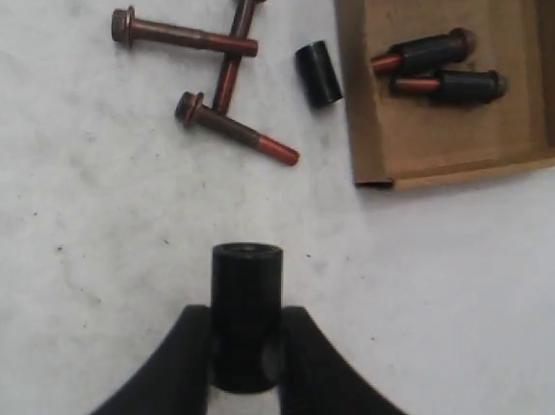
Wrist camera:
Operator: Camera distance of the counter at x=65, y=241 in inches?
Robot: Roughly 10 in
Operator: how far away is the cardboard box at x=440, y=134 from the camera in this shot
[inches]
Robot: Roughly 12 in
